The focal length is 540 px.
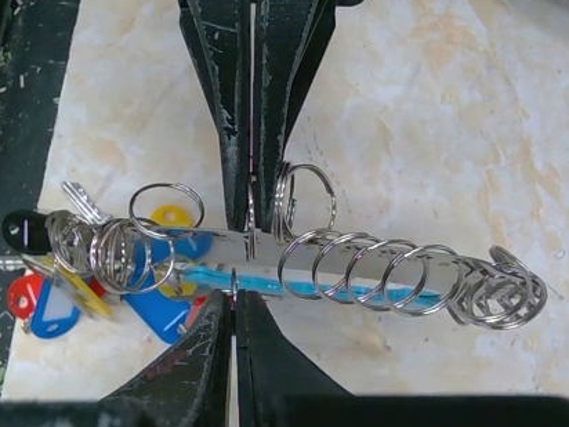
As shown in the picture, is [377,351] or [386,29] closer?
[377,351]

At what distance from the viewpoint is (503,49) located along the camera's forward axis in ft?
1.141

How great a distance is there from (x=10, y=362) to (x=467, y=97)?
29.0 cm

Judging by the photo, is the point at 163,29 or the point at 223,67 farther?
the point at 163,29

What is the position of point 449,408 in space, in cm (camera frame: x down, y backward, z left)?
(1.2, -3.5, -1.0)

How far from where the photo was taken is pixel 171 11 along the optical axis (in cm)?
30.3

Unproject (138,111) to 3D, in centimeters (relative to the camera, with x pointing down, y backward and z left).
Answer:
(-5.4, -28.5, 7.8)

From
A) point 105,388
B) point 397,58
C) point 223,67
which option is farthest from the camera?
point 397,58

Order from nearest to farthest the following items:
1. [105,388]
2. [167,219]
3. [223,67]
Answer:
1. [223,67]
2. [105,388]
3. [167,219]

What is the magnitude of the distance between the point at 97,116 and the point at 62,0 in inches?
3.22

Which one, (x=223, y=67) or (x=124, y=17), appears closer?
(x=223, y=67)

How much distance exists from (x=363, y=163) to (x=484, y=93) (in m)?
0.093

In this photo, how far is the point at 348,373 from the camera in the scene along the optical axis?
10.95 inches

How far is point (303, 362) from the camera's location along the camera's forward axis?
0.307 ft

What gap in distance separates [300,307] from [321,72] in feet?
0.440

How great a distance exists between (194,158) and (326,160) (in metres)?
0.073

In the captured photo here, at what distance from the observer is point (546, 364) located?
1.001ft

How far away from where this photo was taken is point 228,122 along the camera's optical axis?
5.35 inches

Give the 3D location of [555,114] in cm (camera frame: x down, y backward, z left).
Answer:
(-6.1, -34.5, -16.8)

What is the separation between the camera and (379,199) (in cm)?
30.5

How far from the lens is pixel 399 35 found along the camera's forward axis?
33.3 cm

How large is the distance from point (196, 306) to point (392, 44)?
0.194m

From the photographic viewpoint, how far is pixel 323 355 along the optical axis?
10.92 inches
